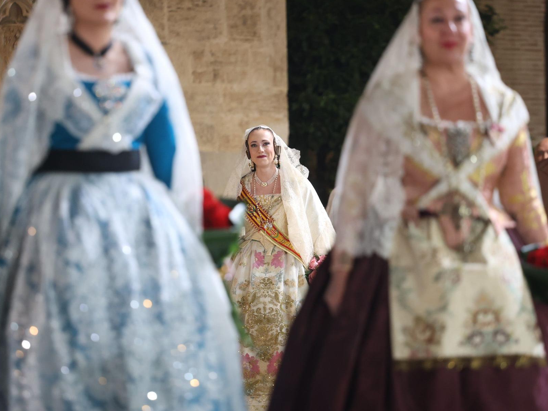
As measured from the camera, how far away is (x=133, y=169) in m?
6.07

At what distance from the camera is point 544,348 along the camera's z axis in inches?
235

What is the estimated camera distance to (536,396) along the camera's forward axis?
5.74m

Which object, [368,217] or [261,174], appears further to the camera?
[261,174]

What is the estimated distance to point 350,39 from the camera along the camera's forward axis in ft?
57.4

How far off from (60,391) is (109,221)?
618mm

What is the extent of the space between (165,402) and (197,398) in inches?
4.7

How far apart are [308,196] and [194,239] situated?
5.60 meters

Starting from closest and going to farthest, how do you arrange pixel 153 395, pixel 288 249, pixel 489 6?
pixel 153 395 < pixel 288 249 < pixel 489 6

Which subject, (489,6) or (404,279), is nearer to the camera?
(404,279)

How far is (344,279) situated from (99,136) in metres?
0.94

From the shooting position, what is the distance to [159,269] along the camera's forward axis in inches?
226

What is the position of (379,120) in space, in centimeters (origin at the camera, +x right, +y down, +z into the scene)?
(35, -28, 593)

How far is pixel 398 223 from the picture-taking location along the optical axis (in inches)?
233

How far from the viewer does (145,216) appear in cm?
590

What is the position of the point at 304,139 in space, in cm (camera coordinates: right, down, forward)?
(29, -65, 1756)

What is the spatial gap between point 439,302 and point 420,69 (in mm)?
859

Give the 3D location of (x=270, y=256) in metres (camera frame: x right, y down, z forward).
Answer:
(-0.02, 0.32, 11.44)

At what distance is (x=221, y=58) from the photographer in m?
13.4

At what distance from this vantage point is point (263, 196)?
457 inches

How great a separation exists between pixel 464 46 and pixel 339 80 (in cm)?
1137

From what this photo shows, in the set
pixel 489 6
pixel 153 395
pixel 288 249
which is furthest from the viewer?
pixel 489 6

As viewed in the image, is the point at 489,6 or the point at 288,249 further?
the point at 489,6
